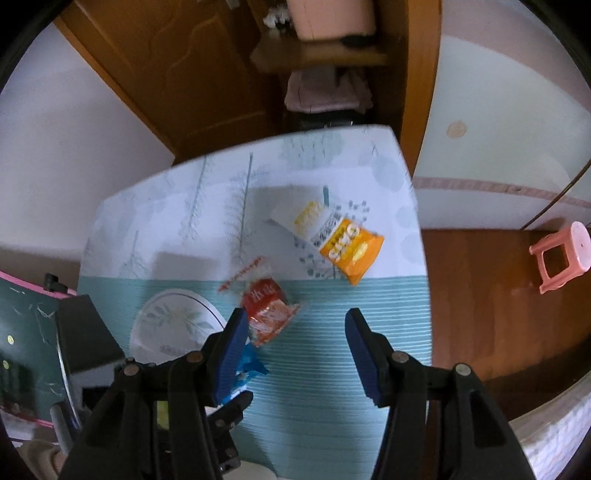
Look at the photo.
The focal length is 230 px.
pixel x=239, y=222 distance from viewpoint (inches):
10.2
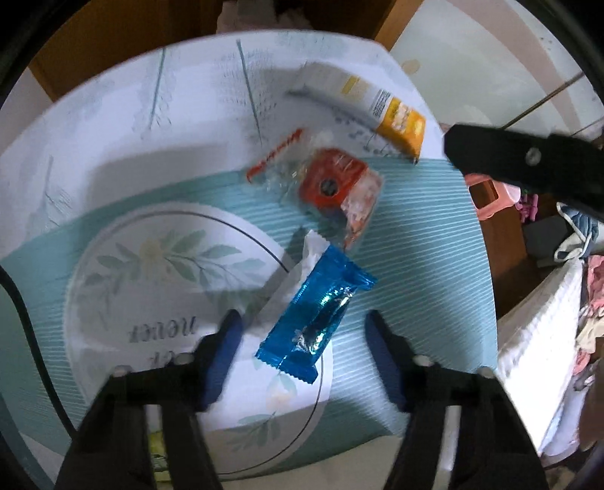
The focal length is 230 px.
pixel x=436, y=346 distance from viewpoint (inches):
6.0
